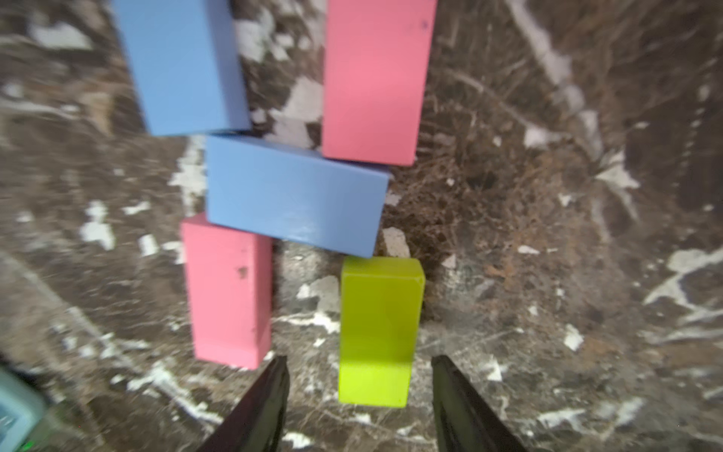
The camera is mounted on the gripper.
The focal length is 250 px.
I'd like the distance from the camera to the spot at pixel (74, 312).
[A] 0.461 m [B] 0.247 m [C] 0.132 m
[C]
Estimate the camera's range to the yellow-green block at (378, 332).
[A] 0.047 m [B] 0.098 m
[B]
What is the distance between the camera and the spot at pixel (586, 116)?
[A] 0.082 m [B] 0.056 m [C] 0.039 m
[A]
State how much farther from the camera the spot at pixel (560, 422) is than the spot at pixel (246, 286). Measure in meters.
0.025 m.
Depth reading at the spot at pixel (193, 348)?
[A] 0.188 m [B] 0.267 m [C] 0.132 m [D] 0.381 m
[C]
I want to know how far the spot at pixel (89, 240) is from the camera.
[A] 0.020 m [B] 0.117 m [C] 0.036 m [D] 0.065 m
[B]
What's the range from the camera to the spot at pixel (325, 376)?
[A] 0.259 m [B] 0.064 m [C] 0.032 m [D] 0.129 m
[D]
